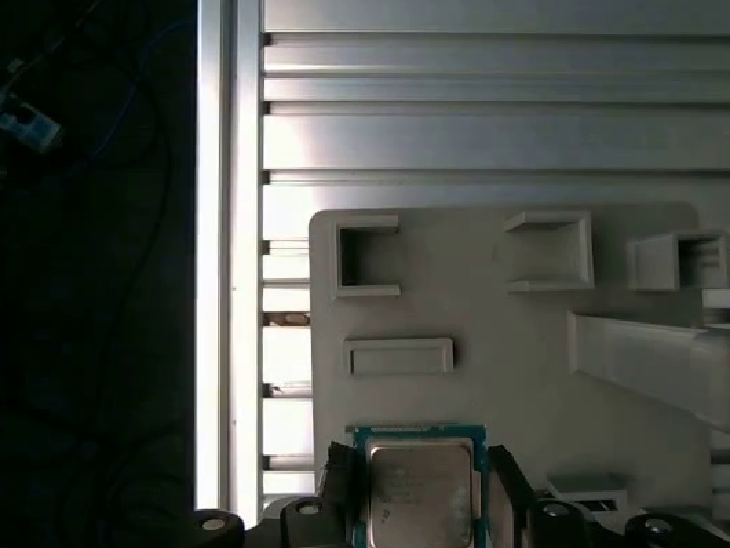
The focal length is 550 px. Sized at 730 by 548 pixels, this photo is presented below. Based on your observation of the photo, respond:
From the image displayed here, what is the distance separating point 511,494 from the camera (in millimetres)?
120

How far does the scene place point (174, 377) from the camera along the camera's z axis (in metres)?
1.133

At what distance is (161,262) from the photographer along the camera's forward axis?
1138 millimetres

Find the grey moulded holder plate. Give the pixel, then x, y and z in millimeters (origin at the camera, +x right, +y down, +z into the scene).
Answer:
(519, 336), at (84, 34, 295)

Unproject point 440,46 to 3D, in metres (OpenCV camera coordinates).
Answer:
(0.043, -0.130, 0.307)

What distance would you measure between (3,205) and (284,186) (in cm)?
109.6

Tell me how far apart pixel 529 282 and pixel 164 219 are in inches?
39.94

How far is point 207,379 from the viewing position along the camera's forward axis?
0.304 metres

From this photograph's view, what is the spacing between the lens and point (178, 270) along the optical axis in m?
1.138

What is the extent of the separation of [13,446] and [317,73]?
118.2cm

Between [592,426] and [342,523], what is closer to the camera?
[342,523]

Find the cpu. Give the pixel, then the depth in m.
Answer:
(419, 497), 0.147 m

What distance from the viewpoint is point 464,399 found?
0.295m

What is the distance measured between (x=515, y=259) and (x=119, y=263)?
1.028 metres

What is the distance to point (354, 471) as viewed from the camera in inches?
5.75

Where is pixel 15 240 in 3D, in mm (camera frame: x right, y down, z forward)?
(-724, -70, 1139)

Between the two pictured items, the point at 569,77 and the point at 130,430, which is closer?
the point at 569,77

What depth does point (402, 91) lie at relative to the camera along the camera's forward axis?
0.307m
